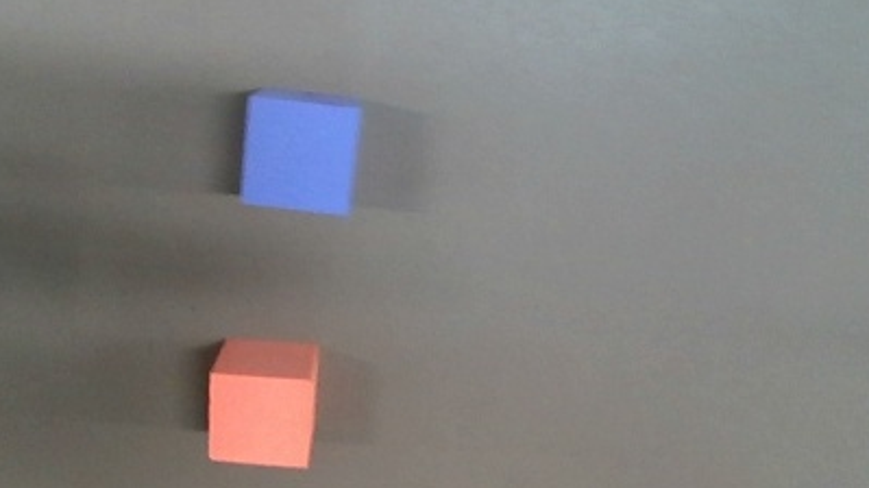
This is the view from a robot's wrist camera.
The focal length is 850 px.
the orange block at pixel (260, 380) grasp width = 6.4 cm
